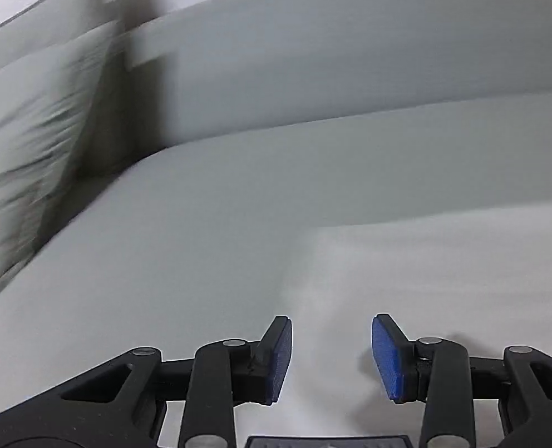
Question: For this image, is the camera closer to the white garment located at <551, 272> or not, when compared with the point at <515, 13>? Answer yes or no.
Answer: yes

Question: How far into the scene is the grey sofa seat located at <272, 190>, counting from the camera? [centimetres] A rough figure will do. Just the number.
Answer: 47

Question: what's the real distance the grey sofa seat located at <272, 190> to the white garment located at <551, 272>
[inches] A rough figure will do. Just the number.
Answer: 12

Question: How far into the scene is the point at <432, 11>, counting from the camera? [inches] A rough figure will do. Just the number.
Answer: 22

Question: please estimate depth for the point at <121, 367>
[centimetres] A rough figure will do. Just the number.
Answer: 9

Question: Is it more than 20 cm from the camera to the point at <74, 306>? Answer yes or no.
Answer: yes

